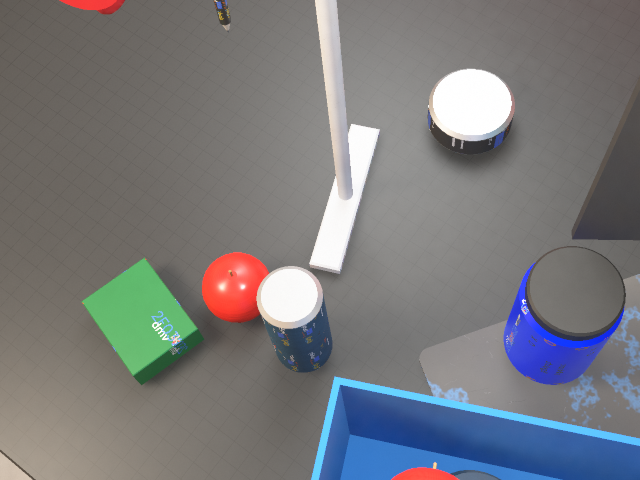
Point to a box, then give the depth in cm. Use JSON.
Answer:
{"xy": [142, 321], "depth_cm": 80.3}

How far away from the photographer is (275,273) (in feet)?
2.304

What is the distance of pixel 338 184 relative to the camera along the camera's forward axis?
837 millimetres

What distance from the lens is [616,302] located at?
0.668 meters

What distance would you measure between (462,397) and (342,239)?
0.186 meters

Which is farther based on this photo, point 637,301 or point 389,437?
point 637,301

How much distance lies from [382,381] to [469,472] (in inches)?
5.80

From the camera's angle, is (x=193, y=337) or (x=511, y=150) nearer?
(x=193, y=337)

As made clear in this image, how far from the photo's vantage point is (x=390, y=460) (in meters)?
0.761

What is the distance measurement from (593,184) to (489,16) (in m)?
0.357

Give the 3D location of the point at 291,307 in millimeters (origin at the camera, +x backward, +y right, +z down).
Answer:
(-689, -22, 53)

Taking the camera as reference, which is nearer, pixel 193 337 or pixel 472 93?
pixel 193 337

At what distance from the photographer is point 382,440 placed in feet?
2.510

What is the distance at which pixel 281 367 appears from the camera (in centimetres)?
80.9

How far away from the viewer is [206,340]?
82.5 centimetres

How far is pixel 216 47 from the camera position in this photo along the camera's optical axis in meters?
0.964

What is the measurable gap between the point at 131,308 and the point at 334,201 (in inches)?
8.65

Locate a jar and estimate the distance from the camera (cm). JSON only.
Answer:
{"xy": [563, 314], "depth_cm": 66.7}

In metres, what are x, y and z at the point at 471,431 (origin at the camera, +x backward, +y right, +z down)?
(-0.660, 0.114, 0.144)
